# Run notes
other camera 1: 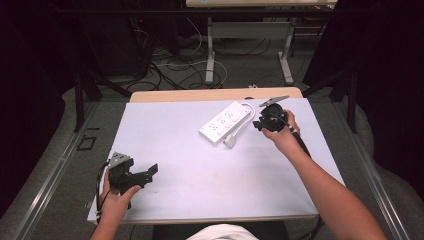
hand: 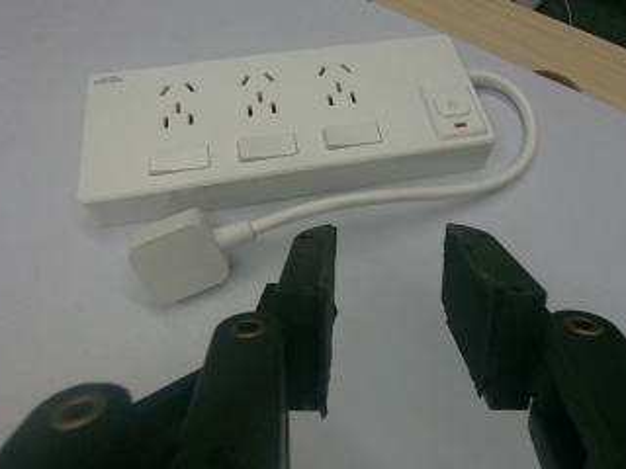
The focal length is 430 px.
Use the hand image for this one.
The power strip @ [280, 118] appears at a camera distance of 23cm.
